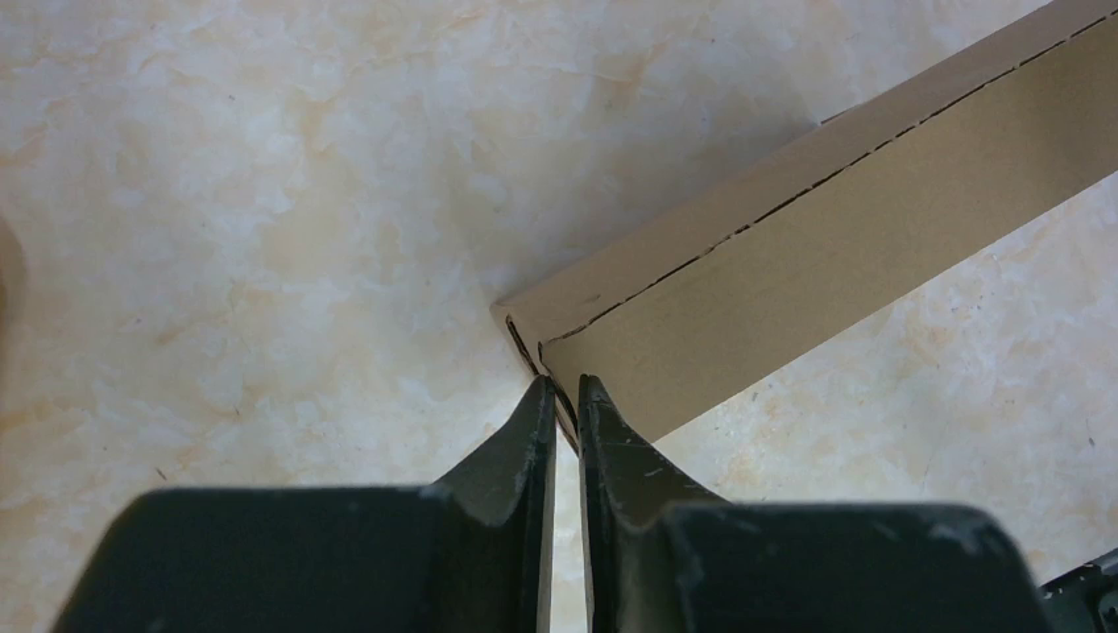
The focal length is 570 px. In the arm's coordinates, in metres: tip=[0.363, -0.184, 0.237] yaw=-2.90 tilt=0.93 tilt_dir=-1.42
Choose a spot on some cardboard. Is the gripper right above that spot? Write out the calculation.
Cardboard: at (696, 306)
Where the gripper would land: (525, 363)
Gap right in the picture ≈ 0.043 m
Gap up in the picture ≈ 0.024 m
Picture right, in the arm's axes = (cos(yaw), sin(yaw)) = (cos(-2.90), sin(-2.90)) = (-0.971, -0.239)
Picture up, in the arm's axes = (-sin(yaw), cos(yaw)) = (0.239, -0.971)
Move = gap right · picture right + gap up · picture up = 0.043 · (-0.971, -0.239) + 0.024 · (0.239, -0.971) = (-0.036, -0.034) m
Goal = tip + move = (0.363, -0.184) + (-0.036, -0.034) = (0.327, -0.218) m
Distance to move = √((-0.036)² + (-0.034)²) = 0.050 m
Lined up (within 0.02 m)? 0.050 ≥ 0.02, so no
